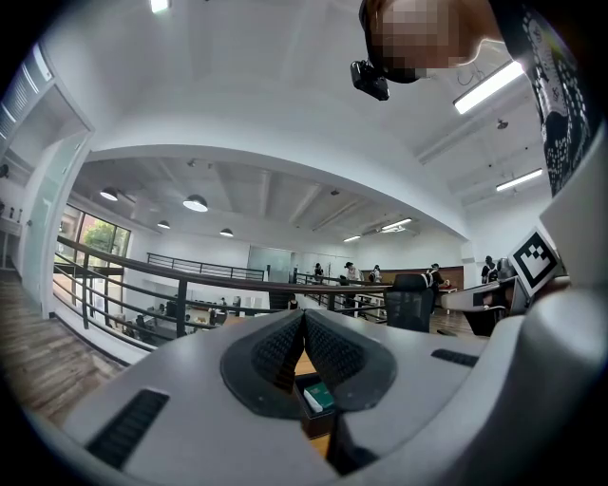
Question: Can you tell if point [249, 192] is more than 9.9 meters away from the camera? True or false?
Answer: False

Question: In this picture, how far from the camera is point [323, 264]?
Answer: About 680.9 centimeters

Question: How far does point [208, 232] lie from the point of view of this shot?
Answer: About 548.8 centimeters

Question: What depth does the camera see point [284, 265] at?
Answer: About 684.2 centimeters

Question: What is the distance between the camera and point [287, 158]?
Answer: About 128.1 centimeters

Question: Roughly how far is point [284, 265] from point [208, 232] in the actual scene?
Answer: About 376.0 centimeters

